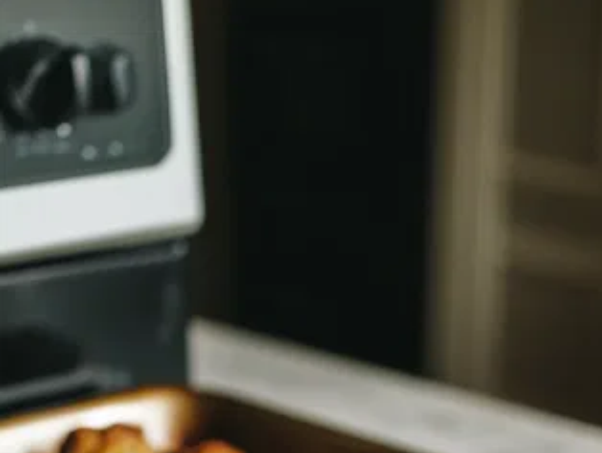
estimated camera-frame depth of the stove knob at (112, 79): 1239 millimeters
